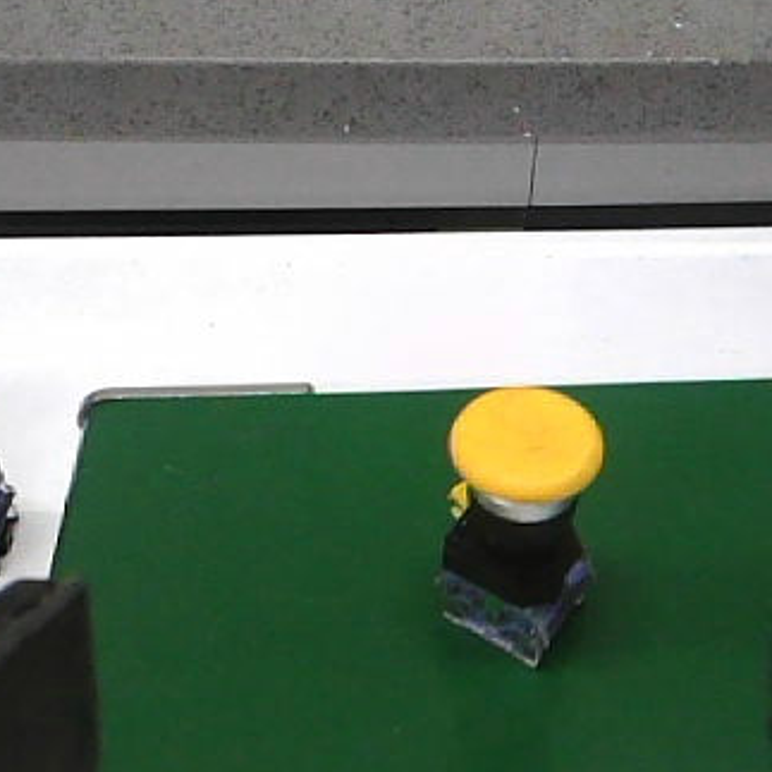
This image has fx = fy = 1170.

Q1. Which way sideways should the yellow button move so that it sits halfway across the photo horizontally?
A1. Left

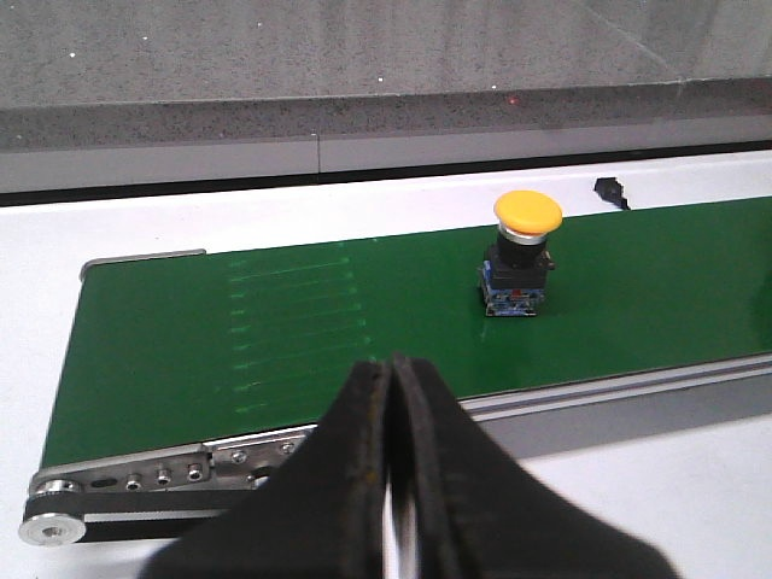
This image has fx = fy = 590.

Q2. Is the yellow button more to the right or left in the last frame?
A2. Right

